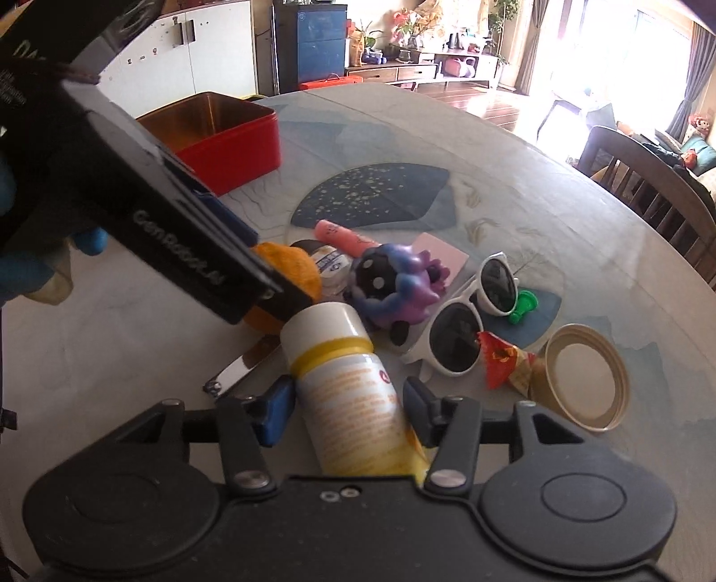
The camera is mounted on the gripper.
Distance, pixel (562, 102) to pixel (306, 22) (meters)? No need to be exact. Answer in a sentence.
The distance separating pixel (562, 102) and pixel (306, 22) is roughly 2.3 m.
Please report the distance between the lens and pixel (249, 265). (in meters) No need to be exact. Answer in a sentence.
The depth at pixel (249, 265) is 0.1 m.
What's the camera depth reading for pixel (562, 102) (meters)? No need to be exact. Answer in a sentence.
As far as I can tell, pixel (562, 102) is 2.1 m from the camera.
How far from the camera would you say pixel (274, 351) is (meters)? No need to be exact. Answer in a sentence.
Looking through the camera, pixel (274, 351) is about 0.2 m away.
